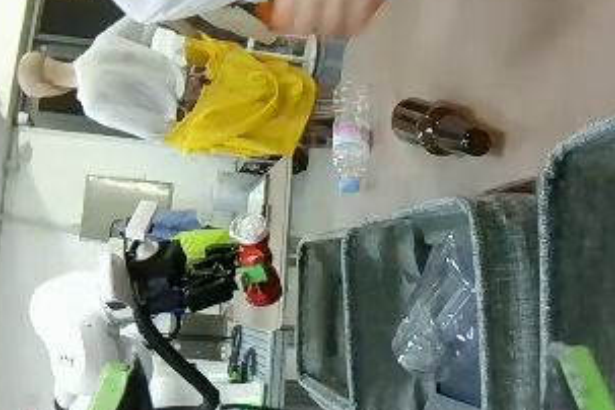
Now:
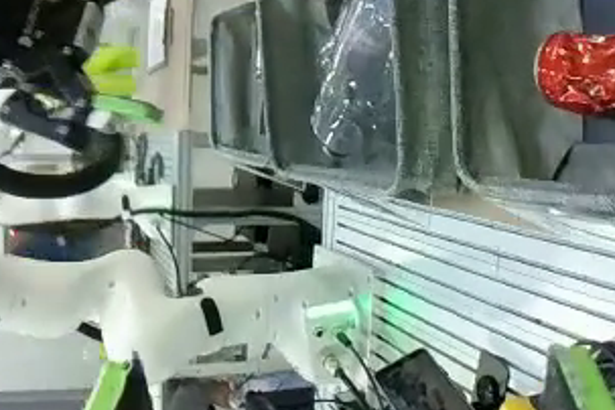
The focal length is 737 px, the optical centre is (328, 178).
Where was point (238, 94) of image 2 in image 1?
[327, 321]
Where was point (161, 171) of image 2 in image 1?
[254, 367]
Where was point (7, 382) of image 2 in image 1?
out of view
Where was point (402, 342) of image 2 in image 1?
out of view
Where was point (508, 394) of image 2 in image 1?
out of view
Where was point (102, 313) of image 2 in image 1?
out of view
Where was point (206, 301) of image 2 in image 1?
out of view
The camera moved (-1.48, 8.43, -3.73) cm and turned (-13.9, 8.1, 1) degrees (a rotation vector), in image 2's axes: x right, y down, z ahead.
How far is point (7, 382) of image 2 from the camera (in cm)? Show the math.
Match in image 1: out of view, so can't triangulate
Depth: about 513.2 cm
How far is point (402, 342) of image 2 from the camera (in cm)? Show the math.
Match in image 1: out of view, so can't triangulate
Depth: about 101.4 cm
